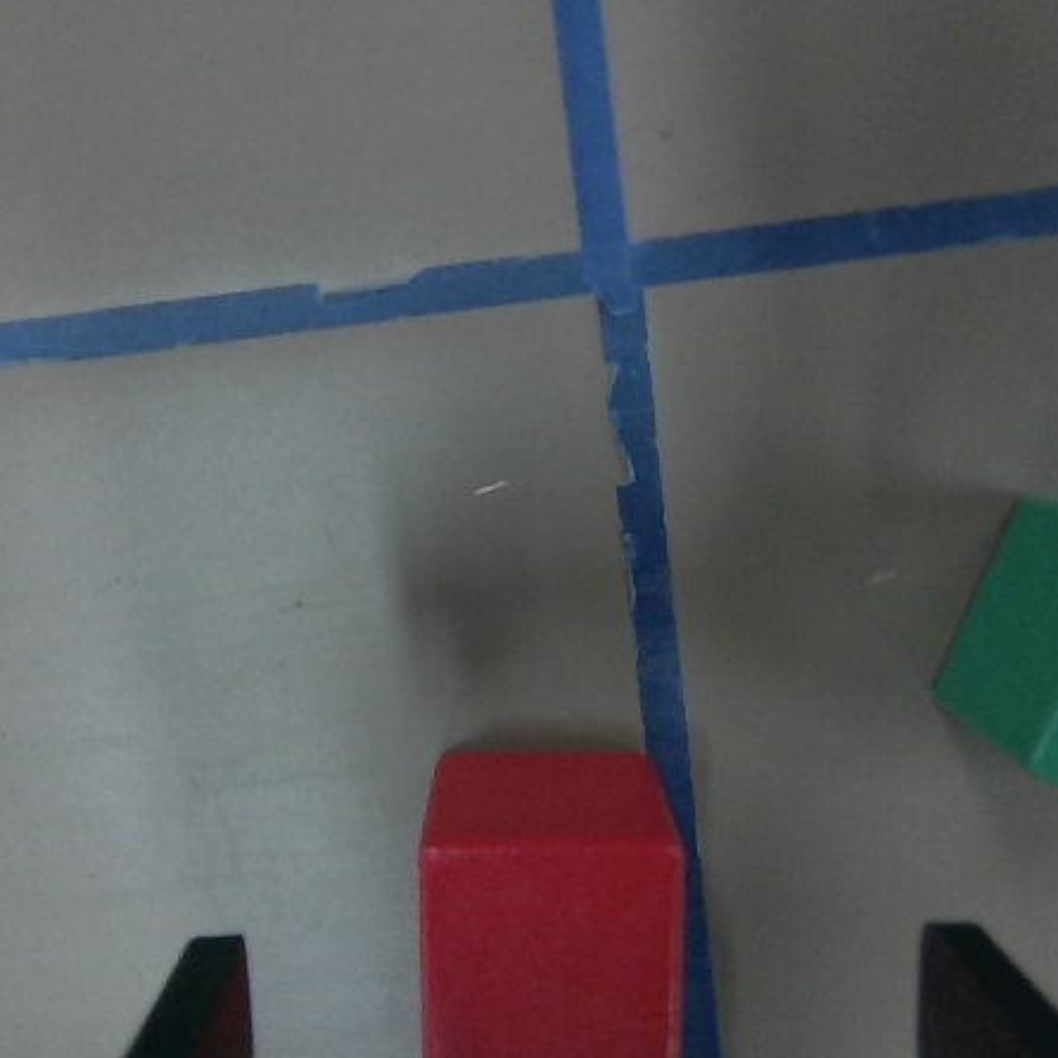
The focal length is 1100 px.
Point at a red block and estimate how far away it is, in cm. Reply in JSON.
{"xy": [549, 850], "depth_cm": 20.4}
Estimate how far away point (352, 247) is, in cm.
23.1
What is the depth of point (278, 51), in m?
0.224
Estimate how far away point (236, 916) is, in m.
0.259
